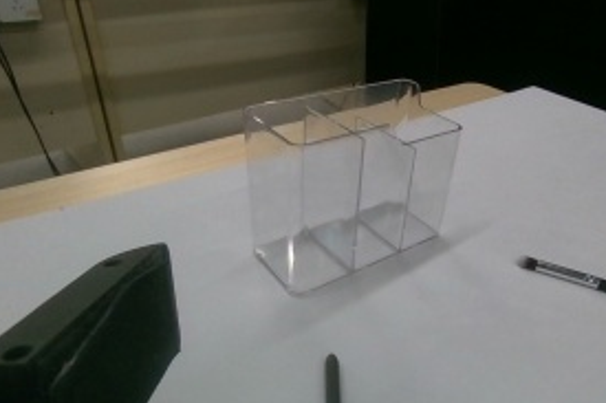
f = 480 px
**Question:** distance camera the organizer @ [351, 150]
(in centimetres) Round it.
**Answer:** The organizer @ [351, 150] sits 25 cm from the camera.

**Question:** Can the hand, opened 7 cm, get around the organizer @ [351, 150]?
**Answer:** no

